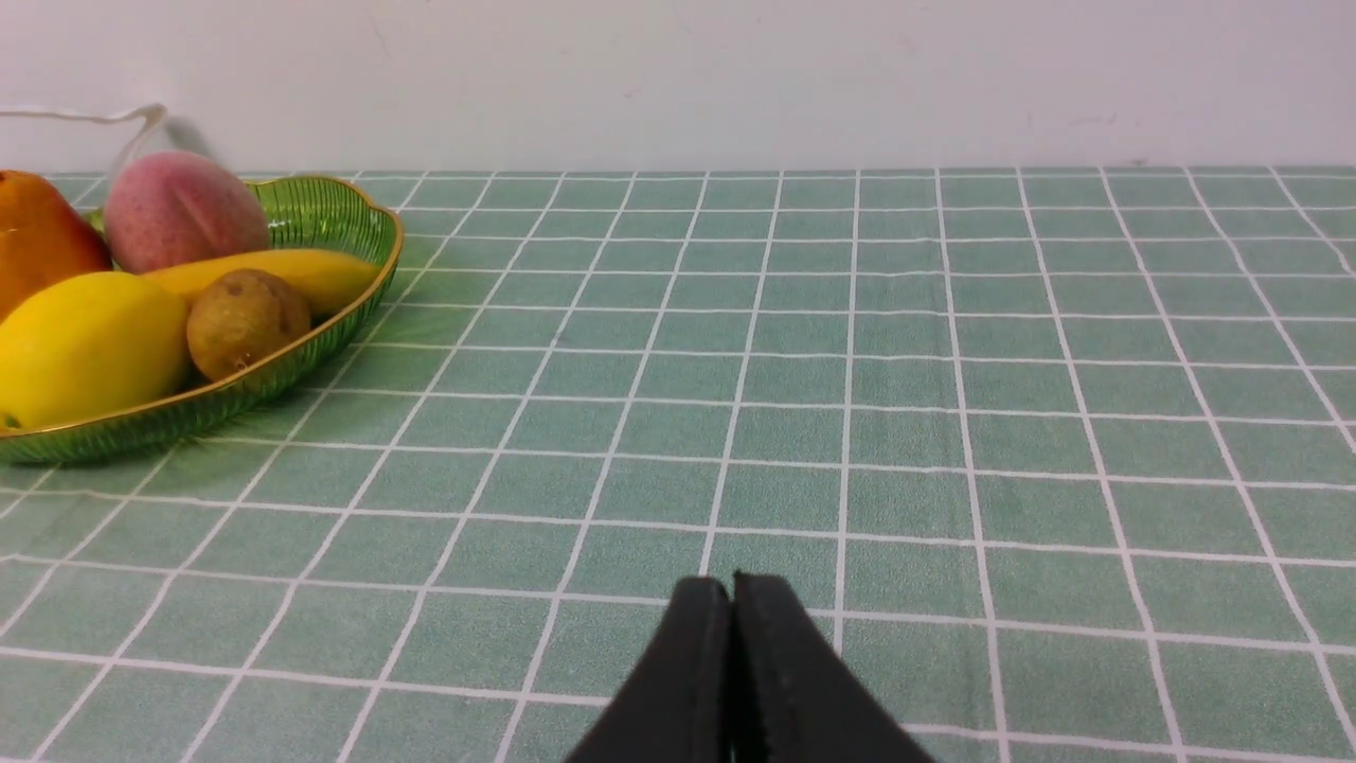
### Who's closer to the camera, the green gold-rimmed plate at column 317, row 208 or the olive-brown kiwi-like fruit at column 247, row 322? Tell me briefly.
the olive-brown kiwi-like fruit

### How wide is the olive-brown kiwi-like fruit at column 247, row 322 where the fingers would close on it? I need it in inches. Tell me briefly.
2.0in

